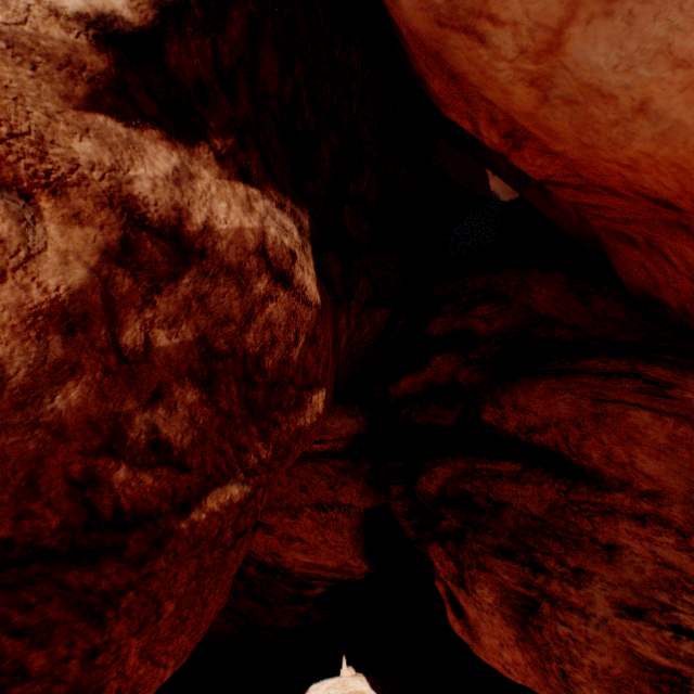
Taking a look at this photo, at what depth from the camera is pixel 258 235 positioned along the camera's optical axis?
456 cm

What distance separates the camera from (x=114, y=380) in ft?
10.3

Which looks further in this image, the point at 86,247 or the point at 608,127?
the point at 608,127

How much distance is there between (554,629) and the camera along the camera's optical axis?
5.65 metres

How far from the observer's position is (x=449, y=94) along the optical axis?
15.2ft

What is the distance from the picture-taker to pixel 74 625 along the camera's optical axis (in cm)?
332

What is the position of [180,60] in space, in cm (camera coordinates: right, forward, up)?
(-177, 370, 306)

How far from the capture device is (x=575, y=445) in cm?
607

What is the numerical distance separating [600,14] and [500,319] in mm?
5926

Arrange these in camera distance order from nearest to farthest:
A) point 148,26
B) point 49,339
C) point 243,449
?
point 49,339
point 148,26
point 243,449

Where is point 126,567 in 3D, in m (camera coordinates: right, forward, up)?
(-2.29, 3.61, -2.29)

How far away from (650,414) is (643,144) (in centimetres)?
472

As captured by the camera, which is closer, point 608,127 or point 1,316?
point 1,316

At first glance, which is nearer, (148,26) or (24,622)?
(24,622)

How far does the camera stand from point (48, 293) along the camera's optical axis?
2611 millimetres

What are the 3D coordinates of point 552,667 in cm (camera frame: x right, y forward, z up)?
(331, 559, -516)

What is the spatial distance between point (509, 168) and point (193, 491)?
343 inches

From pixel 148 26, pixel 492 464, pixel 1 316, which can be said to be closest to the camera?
pixel 1 316

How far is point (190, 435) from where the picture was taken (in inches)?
156

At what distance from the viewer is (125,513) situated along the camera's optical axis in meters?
3.44

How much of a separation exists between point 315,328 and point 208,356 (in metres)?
2.10

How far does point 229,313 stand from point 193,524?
8.51 feet

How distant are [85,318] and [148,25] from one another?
9.67 feet
